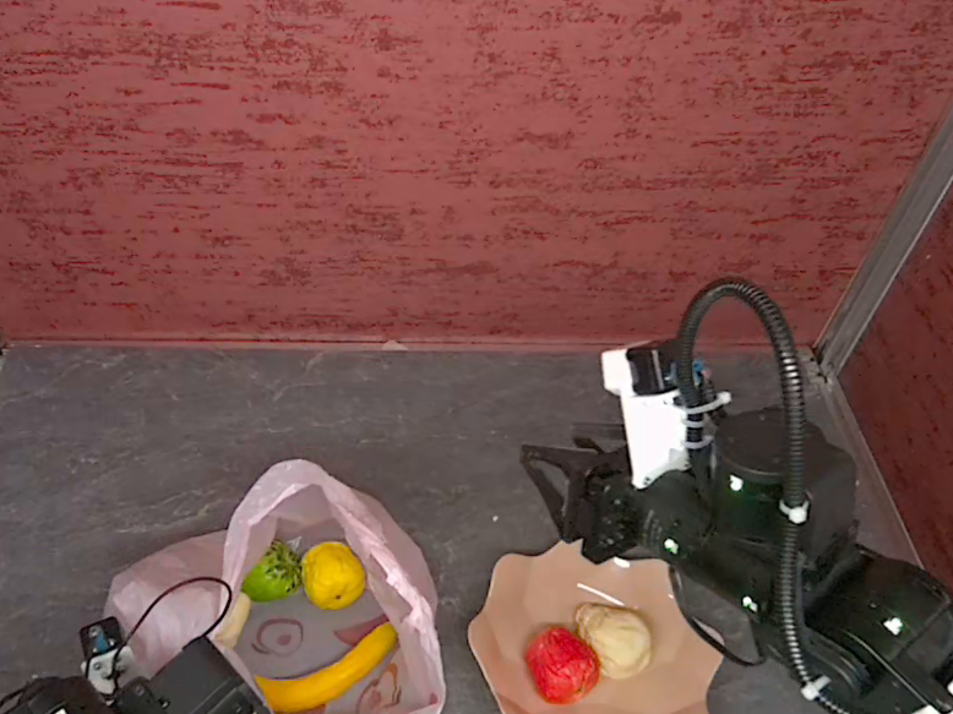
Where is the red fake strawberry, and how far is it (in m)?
(561, 666), 0.869 m
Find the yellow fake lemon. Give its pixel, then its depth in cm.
(331, 570), 94.0 cm
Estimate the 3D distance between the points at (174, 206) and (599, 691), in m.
0.744
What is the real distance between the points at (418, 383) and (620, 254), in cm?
31.2
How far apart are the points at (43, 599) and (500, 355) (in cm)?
66.9
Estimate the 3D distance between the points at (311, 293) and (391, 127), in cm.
27.0
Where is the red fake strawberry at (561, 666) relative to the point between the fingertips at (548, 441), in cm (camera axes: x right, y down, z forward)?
5.3, 22.3, 20.0
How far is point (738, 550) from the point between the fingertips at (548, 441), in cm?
18.0
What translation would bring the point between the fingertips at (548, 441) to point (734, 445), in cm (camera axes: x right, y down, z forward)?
6.5, 0.0, -18.5
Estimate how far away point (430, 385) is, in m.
1.206
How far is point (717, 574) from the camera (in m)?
0.532
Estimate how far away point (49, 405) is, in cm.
117.3
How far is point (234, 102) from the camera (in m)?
0.978
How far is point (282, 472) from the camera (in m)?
0.814
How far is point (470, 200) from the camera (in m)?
1.080
